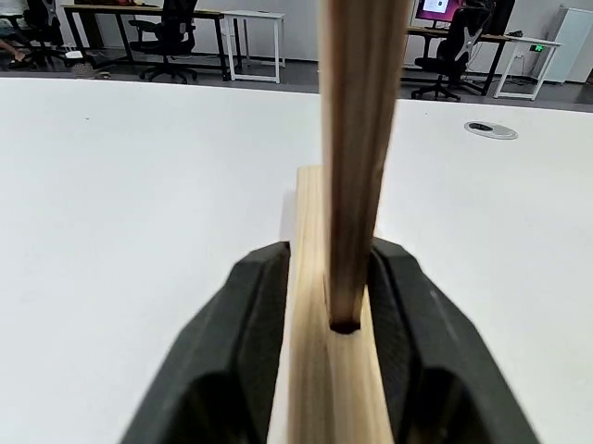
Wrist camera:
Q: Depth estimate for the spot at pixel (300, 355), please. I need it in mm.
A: Roughly 96 millimetres
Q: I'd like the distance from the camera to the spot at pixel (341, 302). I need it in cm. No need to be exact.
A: Roughly 9 centimetres
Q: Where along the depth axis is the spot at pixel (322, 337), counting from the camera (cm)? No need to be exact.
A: Roughly 10 centimetres
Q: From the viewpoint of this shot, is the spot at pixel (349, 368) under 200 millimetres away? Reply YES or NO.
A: YES
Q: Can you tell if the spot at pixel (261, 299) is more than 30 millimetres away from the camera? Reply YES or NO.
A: YES
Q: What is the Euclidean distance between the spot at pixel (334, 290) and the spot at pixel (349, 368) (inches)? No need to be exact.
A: Roughly 1 inch
